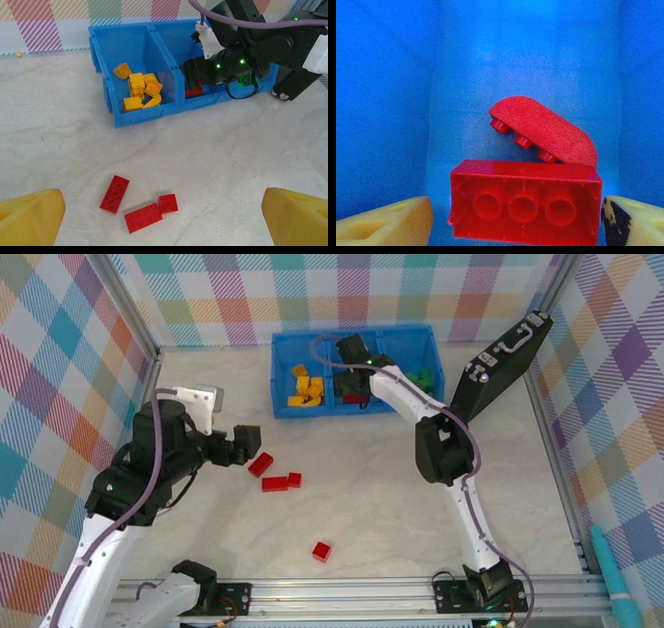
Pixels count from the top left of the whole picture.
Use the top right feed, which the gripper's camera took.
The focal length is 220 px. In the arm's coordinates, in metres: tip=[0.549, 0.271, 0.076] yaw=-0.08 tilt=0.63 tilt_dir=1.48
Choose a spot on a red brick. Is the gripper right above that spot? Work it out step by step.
Red brick: at (524, 205)
Going straight down, the gripper lands at: (516, 208)
Gap right in the picture ≈ 0.003 m
Gap up in the picture ≈ 0.001 m
Picture right, in the arm's axes = (cos(yaw), sin(yaw)) = (cos(-0.08), sin(-0.08)) = (0.997, -0.080)
Picture up, in the arm's axes = (-sin(yaw), cos(yaw)) = (0.080, 0.997)
Move = gap right × picture right + gap up × picture up = 0.003 × (0.997, -0.080) + 0.001 × (0.080, 0.997) = (0.003, 0.001) m
Goal = tip + move = (0.549, 0.271) + (0.003, 0.001) = (0.552, 0.272) m
Distance to move = √(0.003² + 0.001²) = 0.003 m
Lined up (within 0.02 m)? 0.003 < 0.02, so yes
